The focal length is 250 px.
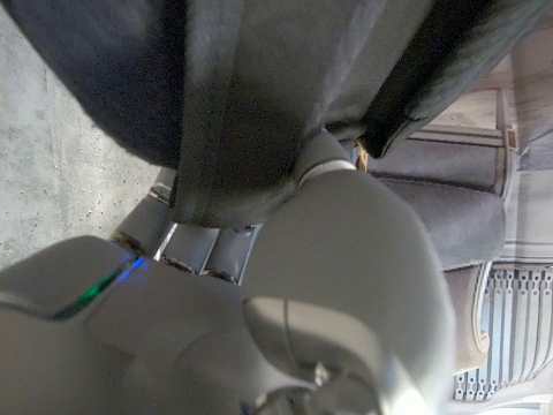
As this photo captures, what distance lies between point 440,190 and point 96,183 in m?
0.532

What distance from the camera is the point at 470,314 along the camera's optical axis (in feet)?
1.199

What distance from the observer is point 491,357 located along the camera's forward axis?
1.205ft

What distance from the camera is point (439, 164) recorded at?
1.242 feet

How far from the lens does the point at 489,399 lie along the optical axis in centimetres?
38.7

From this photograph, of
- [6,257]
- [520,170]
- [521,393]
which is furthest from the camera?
[521,393]

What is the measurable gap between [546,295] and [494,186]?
0.468ft

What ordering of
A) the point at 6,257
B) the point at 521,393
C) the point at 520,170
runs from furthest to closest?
the point at 521,393 → the point at 520,170 → the point at 6,257

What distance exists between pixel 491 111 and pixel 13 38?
600 millimetres

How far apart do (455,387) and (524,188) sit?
0.858 ft

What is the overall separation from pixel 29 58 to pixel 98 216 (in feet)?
0.720

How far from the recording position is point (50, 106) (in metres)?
0.328

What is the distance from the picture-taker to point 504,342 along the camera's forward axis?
0.364 metres

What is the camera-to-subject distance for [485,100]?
36.3 centimetres

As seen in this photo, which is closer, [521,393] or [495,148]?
[495,148]

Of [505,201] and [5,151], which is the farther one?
[505,201]

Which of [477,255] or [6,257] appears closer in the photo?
[6,257]

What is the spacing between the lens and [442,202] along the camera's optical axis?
0.372 metres

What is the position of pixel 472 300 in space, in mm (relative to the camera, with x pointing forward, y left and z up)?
(364, -259, -115)

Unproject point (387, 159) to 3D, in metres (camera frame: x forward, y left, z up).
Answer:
(0.409, -0.167, 0.067)

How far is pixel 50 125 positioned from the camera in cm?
32.8

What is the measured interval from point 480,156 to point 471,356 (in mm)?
248

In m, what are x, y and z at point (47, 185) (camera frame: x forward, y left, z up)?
(0.322, 0.314, 0.028)
